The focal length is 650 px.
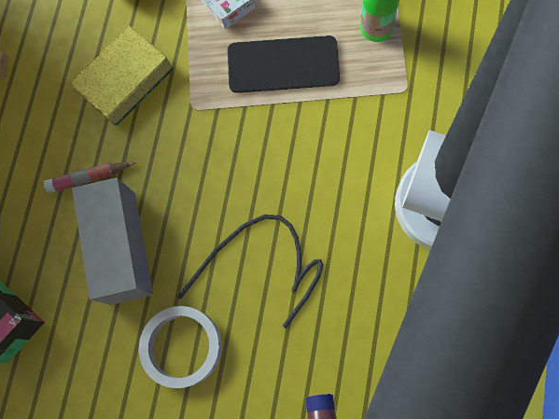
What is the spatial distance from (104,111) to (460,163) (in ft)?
1.593

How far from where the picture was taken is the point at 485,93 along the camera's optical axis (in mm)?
523

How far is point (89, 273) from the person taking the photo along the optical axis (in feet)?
2.575

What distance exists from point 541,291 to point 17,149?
0.794m

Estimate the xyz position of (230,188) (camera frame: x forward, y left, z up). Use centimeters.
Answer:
(87.6, 6.5, 2.9)

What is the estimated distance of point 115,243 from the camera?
79.1cm

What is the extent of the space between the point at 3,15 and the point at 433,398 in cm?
89.0

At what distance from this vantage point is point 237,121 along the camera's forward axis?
2.944 feet

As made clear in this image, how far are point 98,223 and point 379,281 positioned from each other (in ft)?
1.176

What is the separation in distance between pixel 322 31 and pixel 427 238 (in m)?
0.335

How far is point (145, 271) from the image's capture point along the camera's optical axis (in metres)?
0.838

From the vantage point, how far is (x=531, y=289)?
28.9 cm

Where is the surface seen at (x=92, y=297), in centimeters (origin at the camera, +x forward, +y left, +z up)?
(77.8, 22.0, -10.4)

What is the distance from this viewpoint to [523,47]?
29.9cm

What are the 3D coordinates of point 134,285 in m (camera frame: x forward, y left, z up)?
(0.778, 0.171, -0.090)

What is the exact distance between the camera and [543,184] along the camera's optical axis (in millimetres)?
284

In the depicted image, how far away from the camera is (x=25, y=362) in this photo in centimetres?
84.3

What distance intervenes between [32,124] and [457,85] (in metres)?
0.594
